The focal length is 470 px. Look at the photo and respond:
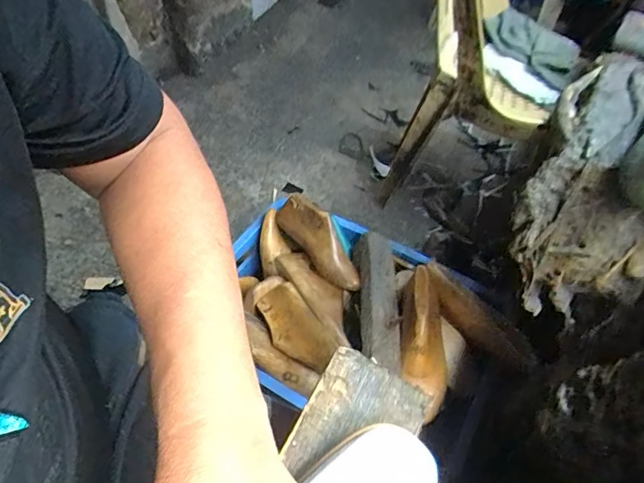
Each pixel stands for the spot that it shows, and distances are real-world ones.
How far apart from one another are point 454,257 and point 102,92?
106.8 centimetres

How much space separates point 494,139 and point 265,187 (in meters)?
0.708

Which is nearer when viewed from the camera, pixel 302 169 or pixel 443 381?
pixel 443 381

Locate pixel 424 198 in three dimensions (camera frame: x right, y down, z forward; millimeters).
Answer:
(289, -120, 1318)

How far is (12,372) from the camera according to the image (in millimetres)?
254

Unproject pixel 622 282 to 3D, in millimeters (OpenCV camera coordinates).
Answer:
(303, 42, 473)

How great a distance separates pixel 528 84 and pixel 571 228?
0.700 m

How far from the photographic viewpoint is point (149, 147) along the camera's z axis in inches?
12.53

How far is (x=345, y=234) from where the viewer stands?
90.3 centimetres

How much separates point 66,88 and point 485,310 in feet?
2.284

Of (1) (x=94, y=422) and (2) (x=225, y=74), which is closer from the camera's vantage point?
(1) (x=94, y=422)

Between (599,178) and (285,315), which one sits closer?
(599,178)

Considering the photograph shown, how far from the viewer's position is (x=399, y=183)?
1.252 meters

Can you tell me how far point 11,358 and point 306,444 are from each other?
20.4cm

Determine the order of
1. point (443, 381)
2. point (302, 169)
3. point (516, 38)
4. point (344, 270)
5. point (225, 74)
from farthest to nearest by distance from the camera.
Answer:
point (225, 74) → point (302, 169) → point (516, 38) → point (344, 270) → point (443, 381)

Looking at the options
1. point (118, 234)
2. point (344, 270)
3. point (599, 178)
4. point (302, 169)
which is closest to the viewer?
point (118, 234)

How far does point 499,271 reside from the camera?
3.864ft

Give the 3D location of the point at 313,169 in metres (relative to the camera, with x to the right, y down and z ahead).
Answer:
(-0.025, -0.216, 1.403)

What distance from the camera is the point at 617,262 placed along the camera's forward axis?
0.453 meters

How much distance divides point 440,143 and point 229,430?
135.9cm

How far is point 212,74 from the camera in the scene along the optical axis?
1557 mm

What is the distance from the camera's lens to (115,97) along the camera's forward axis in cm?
29.2

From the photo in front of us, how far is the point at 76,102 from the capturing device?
0.268 m
